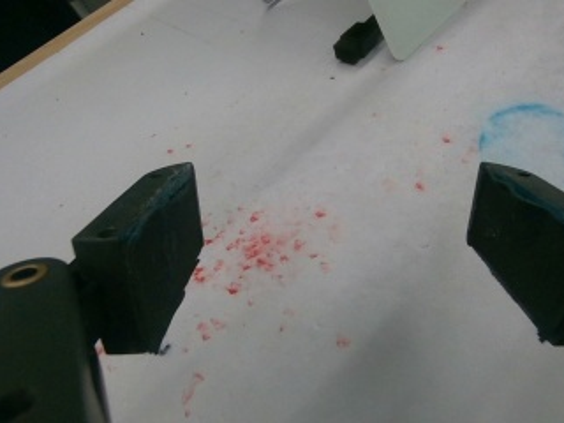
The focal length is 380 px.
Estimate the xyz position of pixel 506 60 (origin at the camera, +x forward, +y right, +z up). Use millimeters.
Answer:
(188, 117, 78)

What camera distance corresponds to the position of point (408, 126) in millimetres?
185

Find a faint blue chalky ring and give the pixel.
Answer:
(540,140)

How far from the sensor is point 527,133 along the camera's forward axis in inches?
6.32

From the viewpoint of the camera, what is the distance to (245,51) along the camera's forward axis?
10.57 inches

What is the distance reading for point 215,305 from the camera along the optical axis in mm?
163

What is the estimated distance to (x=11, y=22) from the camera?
50.93 inches

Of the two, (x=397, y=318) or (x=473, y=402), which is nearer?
(x=473, y=402)

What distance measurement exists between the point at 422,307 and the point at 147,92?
236 millimetres

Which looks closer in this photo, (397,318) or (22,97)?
(397,318)

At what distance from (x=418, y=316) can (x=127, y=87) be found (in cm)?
25.9

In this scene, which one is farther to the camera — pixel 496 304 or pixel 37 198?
pixel 37 198

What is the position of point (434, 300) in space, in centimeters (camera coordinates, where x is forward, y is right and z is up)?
(13.5, 5.6, -3.2)

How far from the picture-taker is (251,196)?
19.2cm

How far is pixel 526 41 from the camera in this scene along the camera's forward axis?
0.191 meters

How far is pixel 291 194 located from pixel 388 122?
6.2cm

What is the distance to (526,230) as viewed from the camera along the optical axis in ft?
0.266

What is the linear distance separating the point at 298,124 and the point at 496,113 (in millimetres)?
99
